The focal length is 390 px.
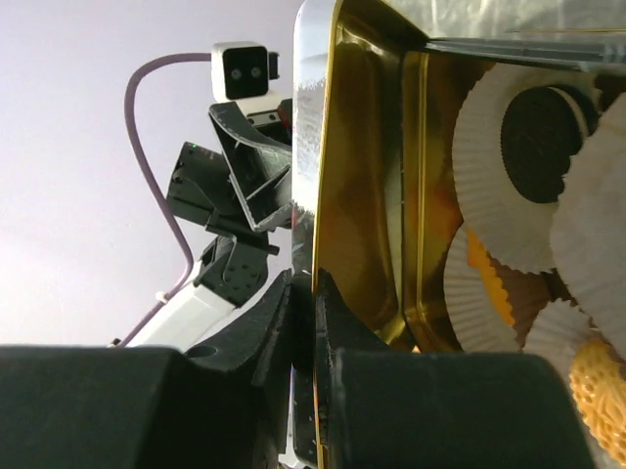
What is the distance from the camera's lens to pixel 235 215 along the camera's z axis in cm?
37.3

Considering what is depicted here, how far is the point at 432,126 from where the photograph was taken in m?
0.20

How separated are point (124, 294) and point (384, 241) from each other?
28.76 inches

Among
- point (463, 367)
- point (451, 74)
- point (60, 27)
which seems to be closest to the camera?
point (463, 367)

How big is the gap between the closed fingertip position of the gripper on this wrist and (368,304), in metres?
0.06

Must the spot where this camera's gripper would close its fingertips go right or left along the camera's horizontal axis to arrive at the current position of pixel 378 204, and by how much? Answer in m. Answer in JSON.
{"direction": "right", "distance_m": 0.034}

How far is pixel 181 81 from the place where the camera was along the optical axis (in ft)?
2.22

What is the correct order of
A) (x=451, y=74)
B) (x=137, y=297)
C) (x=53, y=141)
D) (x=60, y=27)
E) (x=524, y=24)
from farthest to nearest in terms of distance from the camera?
(x=137, y=297)
(x=53, y=141)
(x=60, y=27)
(x=451, y=74)
(x=524, y=24)

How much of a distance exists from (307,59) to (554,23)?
0.351 feet

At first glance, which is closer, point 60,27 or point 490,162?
point 490,162

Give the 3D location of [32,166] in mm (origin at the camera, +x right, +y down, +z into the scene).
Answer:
(-517, -118, 683)

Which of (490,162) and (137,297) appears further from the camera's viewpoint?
(137,297)

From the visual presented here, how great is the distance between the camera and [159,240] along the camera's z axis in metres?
0.76

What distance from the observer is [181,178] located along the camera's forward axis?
1.142 ft

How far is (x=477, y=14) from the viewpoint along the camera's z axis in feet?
0.65

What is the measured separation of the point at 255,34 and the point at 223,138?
482mm

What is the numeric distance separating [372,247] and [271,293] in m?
0.09

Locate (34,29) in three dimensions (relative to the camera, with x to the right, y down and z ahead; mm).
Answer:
(-467, -332, 624)

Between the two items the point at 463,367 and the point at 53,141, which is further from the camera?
the point at 53,141

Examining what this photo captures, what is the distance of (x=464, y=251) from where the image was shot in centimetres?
21.0

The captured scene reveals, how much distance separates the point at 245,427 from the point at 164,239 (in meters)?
0.76

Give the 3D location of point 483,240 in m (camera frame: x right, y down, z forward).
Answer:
(0.084, 0.004, 0.196)

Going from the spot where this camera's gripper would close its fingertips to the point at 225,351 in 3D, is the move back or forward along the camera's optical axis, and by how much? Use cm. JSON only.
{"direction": "back", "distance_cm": 7.4}

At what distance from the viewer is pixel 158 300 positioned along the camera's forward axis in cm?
45.4

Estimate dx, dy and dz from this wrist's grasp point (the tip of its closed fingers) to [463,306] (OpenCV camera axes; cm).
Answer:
(8.4, 2.2, 6.2)

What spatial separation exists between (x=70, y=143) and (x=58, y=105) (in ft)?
0.21

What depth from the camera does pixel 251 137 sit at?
10.57 inches
